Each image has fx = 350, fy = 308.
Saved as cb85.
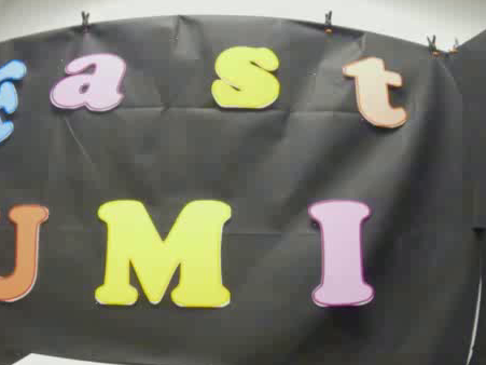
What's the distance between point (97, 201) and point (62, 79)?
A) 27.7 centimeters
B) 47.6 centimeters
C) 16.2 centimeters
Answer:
B
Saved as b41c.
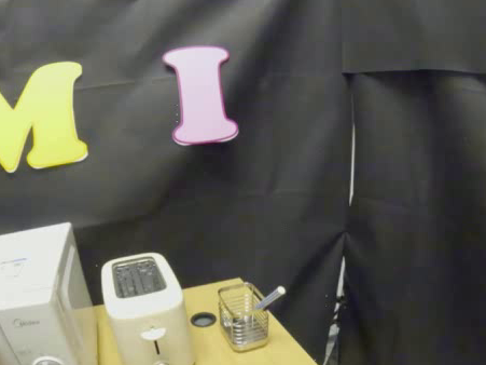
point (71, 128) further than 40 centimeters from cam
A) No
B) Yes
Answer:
B
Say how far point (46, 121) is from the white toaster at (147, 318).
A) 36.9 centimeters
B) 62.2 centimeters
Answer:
B
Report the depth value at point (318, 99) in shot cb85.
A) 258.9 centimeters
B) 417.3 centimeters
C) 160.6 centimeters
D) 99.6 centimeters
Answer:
D
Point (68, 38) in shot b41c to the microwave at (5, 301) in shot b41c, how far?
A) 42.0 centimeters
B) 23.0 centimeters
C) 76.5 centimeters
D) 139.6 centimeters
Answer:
C
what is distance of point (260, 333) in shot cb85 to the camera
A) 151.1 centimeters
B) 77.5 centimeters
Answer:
B
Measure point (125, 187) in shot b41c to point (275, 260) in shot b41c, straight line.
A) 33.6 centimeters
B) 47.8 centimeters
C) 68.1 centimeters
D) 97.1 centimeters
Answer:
B
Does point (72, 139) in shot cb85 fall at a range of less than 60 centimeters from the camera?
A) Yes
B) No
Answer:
B
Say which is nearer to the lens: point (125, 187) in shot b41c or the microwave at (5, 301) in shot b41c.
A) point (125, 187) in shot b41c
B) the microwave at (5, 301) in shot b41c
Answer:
B
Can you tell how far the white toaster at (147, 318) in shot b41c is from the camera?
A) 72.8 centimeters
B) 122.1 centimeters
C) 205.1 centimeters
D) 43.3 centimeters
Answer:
D
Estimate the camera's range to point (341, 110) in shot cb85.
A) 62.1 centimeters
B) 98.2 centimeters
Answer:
B
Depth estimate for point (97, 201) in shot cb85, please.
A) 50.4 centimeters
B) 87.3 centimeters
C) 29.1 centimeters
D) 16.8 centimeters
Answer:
B
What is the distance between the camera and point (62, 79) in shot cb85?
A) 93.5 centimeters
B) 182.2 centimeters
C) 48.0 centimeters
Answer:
A
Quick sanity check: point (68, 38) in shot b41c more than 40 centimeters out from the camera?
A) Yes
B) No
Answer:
A
